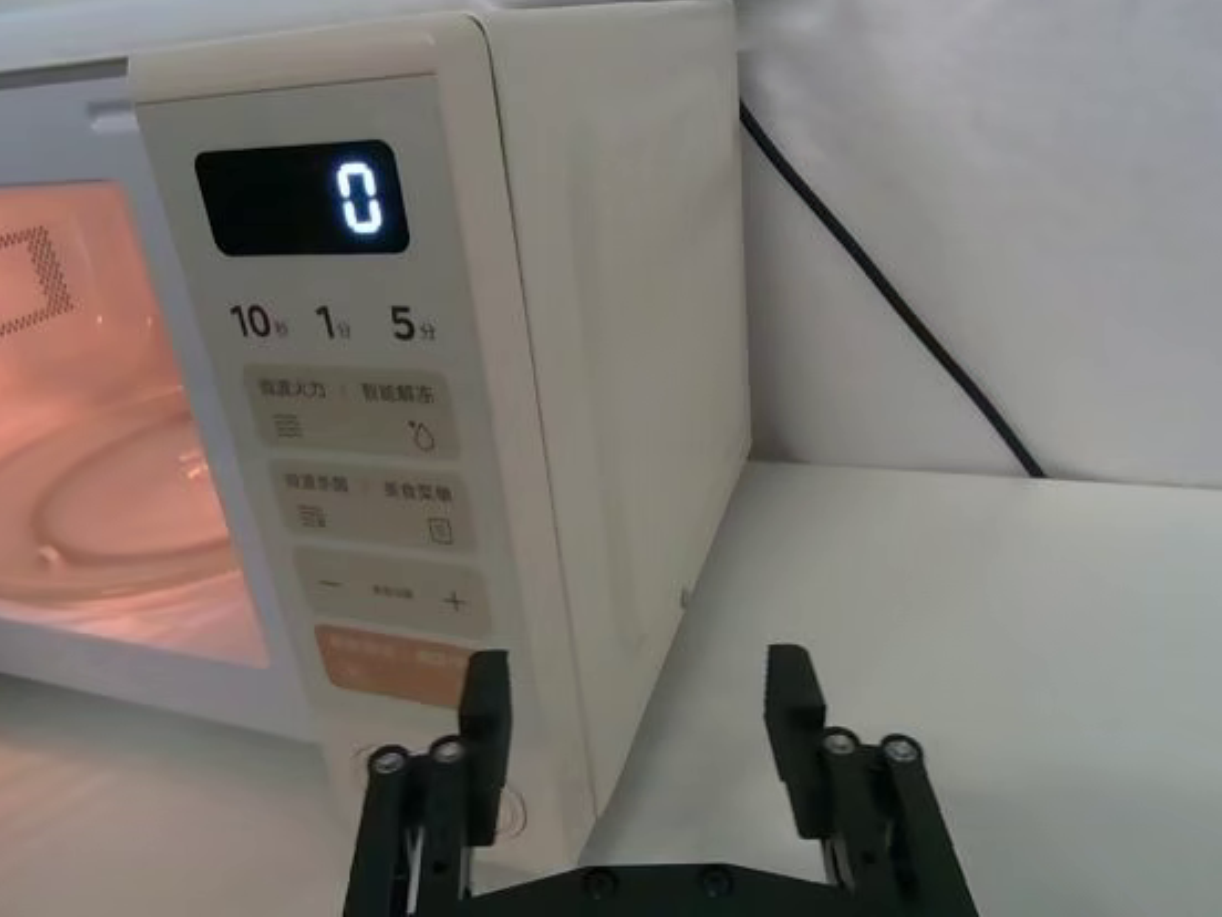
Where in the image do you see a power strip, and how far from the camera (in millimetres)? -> not in frame
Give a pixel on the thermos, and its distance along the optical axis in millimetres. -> not in frame
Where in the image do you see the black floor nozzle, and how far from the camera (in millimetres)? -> not in this picture
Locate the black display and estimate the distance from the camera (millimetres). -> (x=304, y=200), 190 millimetres
